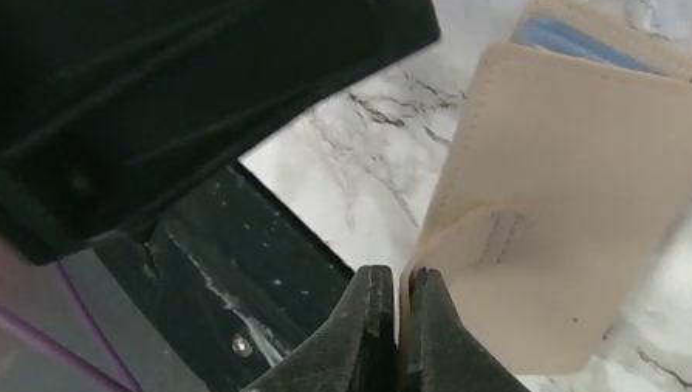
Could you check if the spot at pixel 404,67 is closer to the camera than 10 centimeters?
no
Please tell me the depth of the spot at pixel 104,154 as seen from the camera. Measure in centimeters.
13.0 centimeters
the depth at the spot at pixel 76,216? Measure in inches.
4.9 inches
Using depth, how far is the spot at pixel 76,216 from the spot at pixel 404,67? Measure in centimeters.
16.2 centimeters
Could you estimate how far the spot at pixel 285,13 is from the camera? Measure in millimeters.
121 millimeters
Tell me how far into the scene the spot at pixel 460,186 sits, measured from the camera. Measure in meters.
0.157 meters
